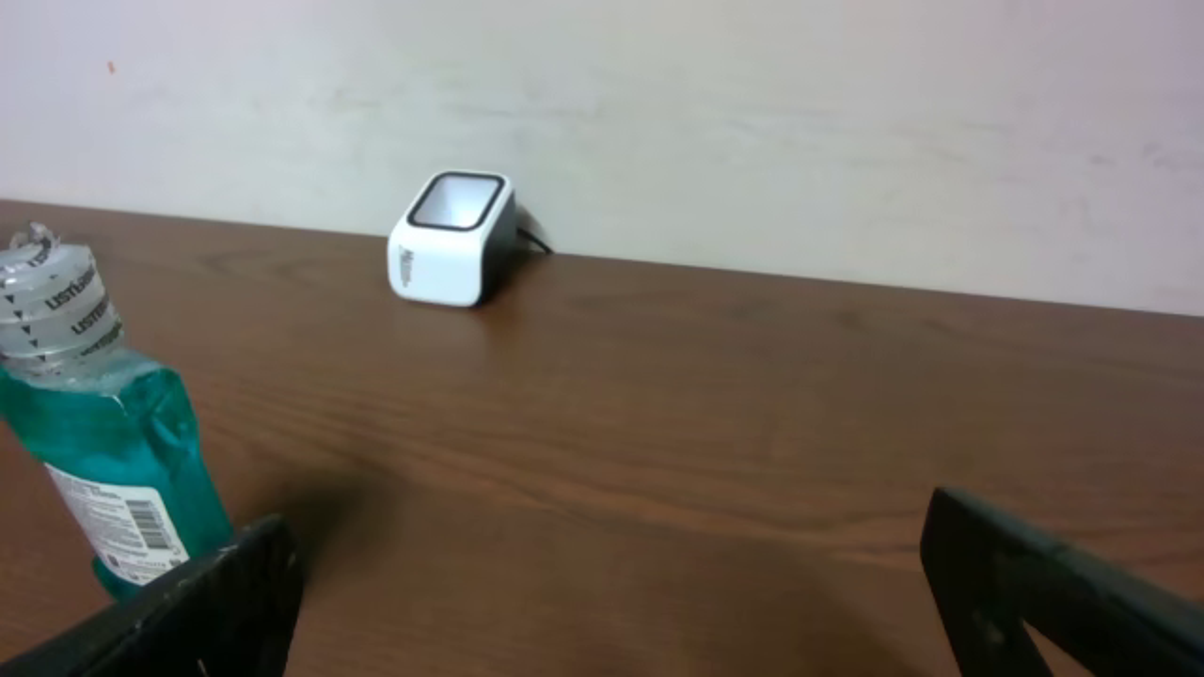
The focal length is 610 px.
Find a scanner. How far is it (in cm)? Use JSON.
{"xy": [452, 237], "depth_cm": 49.5}
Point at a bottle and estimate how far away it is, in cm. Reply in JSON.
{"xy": [95, 452], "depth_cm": 20.4}
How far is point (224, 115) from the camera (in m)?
0.63
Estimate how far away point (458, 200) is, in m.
0.53
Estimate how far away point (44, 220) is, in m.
0.69
